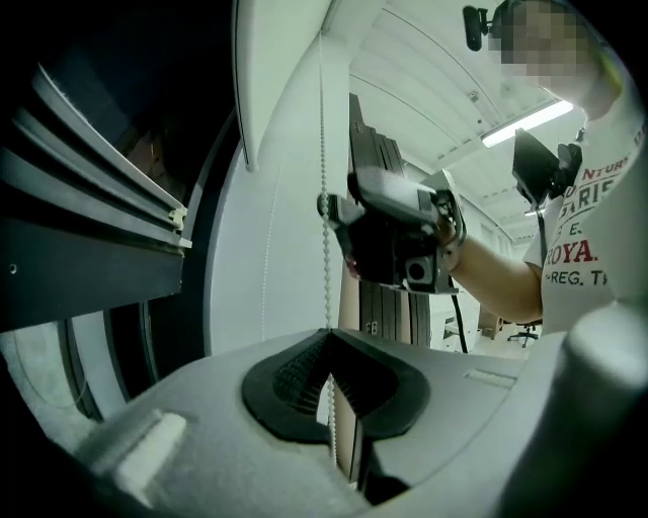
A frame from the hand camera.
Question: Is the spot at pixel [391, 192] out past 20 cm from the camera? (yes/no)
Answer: no

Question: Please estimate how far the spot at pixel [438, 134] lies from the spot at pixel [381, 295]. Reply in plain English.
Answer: Best guess: 231.6 cm.

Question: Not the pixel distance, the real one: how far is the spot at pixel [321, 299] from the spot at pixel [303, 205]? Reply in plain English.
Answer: Estimated: 18.6 cm.

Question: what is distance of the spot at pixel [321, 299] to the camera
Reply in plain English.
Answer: Close to 28.4 cm.

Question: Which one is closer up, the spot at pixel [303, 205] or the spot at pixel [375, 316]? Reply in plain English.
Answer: The spot at pixel [303, 205] sits closer.

